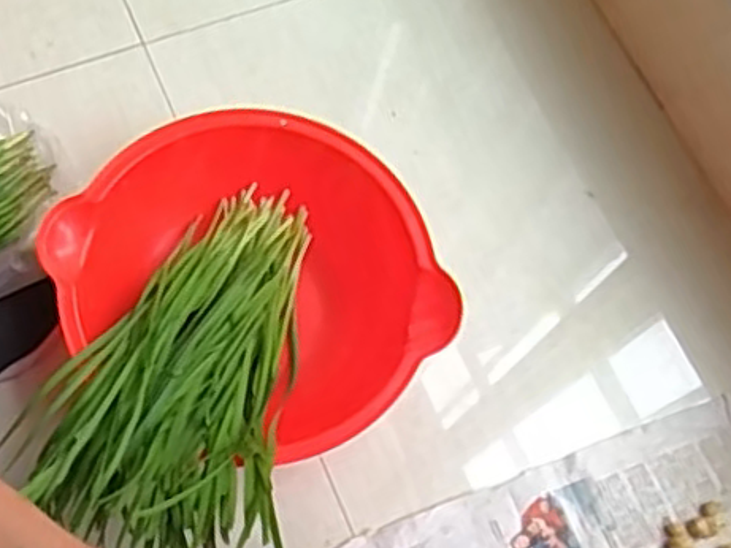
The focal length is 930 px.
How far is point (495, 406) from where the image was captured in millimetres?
821

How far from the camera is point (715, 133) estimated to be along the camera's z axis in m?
0.919

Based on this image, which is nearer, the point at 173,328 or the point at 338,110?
the point at 173,328

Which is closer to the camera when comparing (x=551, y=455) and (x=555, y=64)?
(x=551, y=455)

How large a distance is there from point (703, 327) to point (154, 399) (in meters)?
0.510

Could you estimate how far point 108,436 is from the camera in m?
0.654

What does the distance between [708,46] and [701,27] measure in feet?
0.066

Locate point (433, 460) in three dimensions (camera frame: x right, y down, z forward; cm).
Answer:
(5.6, 15.7, 79.3)

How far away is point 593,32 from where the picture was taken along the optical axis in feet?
3.340

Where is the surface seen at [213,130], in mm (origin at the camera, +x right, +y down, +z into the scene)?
(-131, -123, 790)

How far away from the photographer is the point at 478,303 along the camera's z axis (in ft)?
2.807

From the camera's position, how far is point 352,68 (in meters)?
0.939

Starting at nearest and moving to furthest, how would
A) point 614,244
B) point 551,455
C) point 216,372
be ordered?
1. point 216,372
2. point 551,455
3. point 614,244

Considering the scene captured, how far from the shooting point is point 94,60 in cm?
90.3

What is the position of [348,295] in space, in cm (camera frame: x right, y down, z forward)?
(-1.6, 1.9, 81.1)

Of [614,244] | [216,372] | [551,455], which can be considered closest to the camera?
[216,372]

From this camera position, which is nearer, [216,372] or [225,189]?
[216,372]

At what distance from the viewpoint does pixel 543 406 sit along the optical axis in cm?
82.8

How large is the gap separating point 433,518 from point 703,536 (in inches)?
8.73

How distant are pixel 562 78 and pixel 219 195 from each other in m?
0.393

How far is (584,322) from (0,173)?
0.544 m

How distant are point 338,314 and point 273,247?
82 mm

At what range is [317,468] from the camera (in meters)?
0.770
